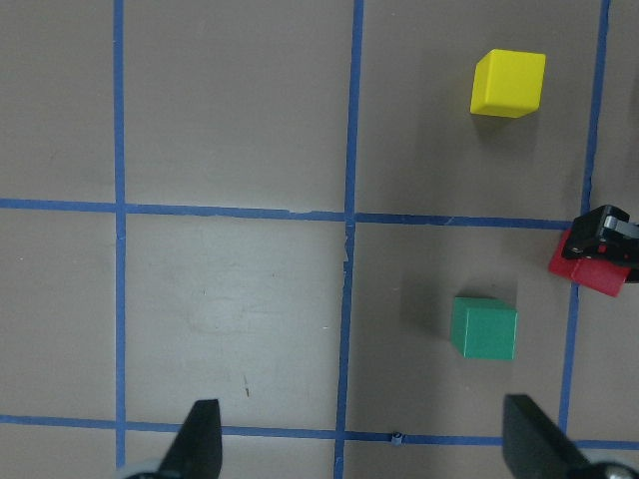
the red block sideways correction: 25.0 cm to the right
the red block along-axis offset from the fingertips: 27.6 cm
